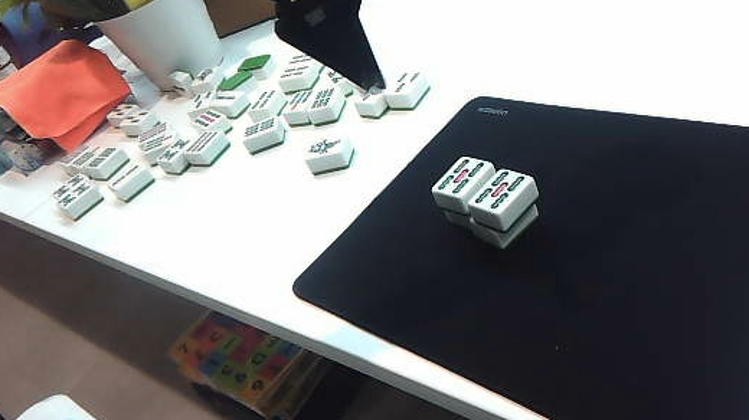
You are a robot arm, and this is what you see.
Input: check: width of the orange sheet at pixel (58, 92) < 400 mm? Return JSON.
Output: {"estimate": true}
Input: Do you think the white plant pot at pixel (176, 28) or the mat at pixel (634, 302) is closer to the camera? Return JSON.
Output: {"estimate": "mat"}
